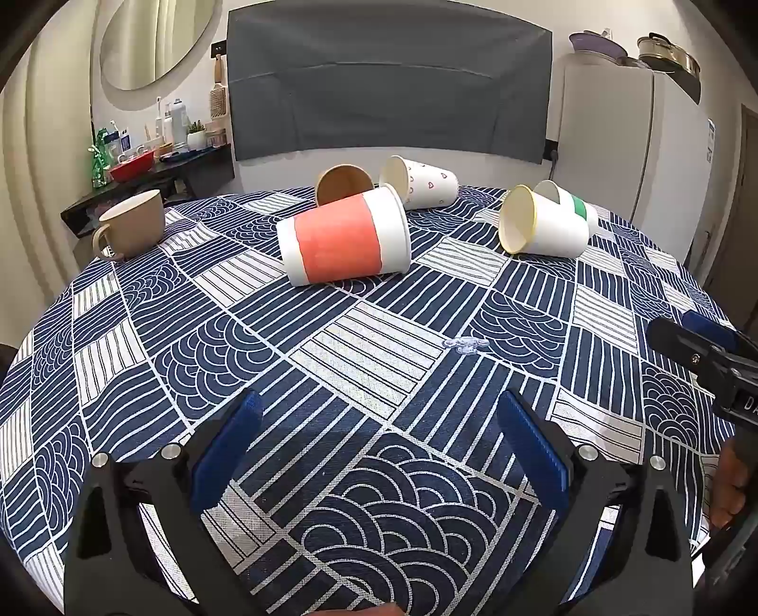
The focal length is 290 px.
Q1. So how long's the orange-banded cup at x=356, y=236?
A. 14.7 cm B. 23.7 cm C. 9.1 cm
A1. C

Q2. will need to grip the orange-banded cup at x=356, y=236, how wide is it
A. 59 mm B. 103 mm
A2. A

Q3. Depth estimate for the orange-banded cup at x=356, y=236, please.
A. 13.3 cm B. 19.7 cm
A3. B

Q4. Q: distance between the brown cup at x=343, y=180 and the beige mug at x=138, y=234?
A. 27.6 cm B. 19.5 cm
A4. A

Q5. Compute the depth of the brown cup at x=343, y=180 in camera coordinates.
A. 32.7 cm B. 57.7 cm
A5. A

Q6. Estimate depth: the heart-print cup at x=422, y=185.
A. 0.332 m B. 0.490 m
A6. A

